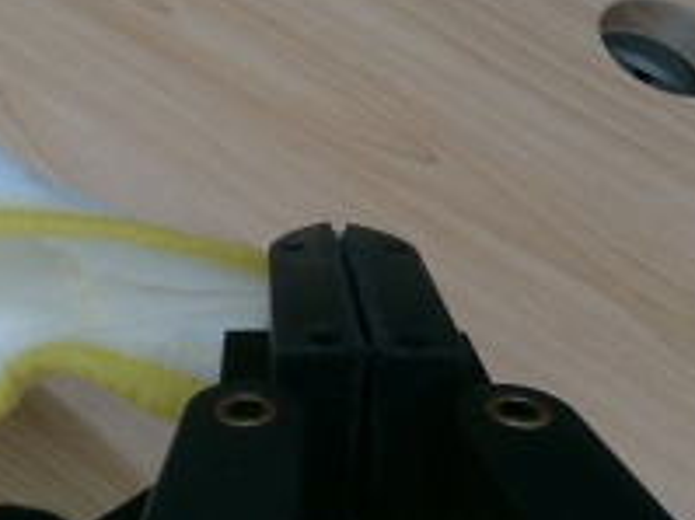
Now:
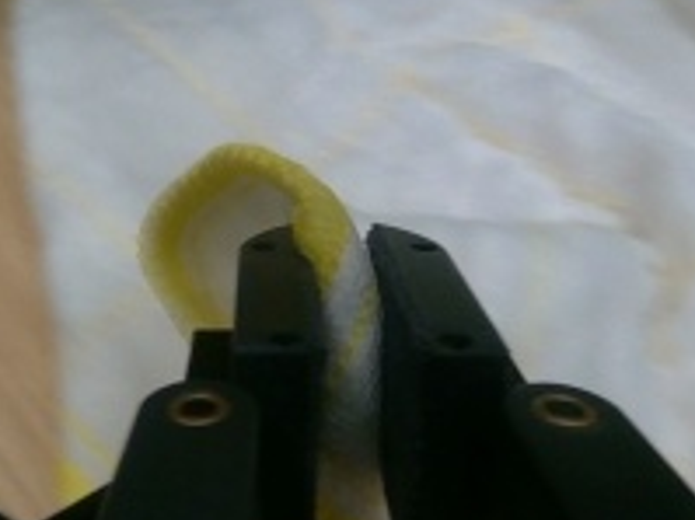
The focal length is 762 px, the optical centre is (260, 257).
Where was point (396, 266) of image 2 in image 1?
on the gripper
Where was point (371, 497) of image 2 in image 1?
on the gripper
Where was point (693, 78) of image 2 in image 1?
out of view
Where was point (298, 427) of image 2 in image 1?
on the gripper
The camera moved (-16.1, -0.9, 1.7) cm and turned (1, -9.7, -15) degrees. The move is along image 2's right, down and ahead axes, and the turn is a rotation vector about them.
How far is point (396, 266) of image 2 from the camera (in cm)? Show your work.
Same point in image 1: it moves with the camera, so can't triangulate
Depth by eye ~ 9.7 cm
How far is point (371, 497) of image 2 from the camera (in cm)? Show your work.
Same point in image 1: it moves with the camera, so can't triangulate
Depth by eye ~ 9.3 cm
